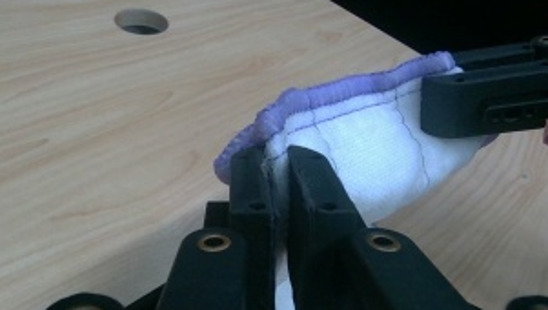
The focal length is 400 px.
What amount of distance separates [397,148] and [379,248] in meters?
0.072

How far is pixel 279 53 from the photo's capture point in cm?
38.7

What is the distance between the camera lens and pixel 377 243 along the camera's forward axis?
0.238 ft

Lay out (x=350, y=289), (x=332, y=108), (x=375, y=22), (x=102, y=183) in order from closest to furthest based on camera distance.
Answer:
(x=350, y=289)
(x=332, y=108)
(x=102, y=183)
(x=375, y=22)

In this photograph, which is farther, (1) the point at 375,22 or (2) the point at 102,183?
(1) the point at 375,22

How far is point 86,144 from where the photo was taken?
0.243 meters

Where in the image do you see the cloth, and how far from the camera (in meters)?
(361, 135), 0.124 meters

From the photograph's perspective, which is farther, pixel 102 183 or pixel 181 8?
pixel 181 8

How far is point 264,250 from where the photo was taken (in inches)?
3.09

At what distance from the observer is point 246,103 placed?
0.317 meters

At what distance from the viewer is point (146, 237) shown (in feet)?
0.684

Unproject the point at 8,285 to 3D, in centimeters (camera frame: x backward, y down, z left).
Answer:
(-17.1, 6.1, 12.4)

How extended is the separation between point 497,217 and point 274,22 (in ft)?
0.926

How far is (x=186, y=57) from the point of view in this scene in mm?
343

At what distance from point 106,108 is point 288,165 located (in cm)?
21.4

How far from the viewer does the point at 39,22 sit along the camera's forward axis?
325 mm

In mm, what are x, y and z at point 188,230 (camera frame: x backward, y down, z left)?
(-219, 43, 49)

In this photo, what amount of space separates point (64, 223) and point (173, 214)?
0.059 m
